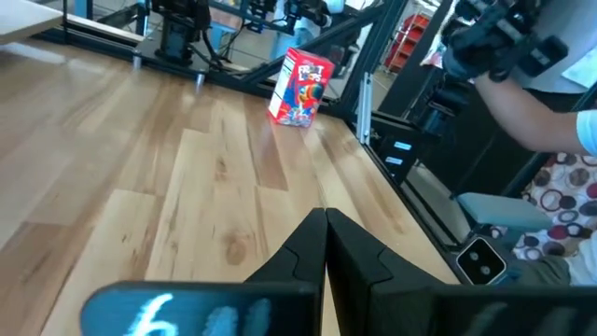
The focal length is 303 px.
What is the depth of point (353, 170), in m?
0.476
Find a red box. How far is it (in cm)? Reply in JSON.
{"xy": [302, 88], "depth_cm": 49.8}
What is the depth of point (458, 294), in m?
0.035
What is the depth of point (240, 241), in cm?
26.9
